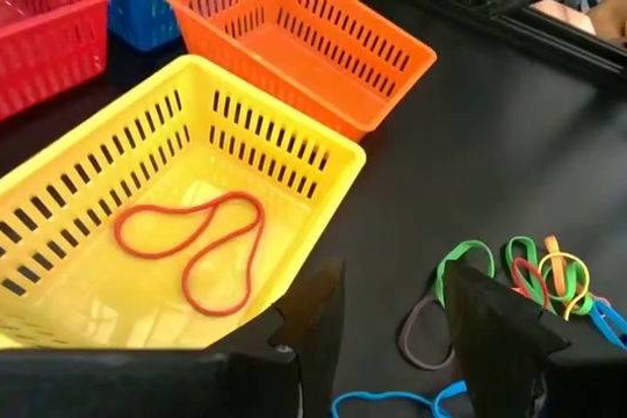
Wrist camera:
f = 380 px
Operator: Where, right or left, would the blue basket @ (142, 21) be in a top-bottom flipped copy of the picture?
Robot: left
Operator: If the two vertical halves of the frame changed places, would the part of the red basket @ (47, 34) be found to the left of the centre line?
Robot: no
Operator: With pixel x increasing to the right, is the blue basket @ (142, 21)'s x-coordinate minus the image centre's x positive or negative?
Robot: negative
